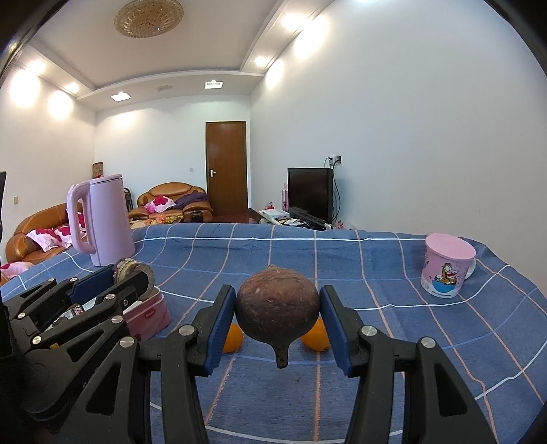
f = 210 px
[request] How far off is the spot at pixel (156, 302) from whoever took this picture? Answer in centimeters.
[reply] That's 22.0 cm.
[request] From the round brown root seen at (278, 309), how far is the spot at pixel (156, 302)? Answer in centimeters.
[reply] I'd say 19.7 cm.
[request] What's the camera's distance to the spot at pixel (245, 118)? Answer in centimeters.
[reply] About 403.0 cm from the camera.
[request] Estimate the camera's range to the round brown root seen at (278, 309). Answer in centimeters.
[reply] Its depth is about 9.9 cm.
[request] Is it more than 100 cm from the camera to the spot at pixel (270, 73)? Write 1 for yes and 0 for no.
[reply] 1
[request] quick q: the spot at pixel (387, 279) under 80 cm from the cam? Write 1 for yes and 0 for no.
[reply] 1
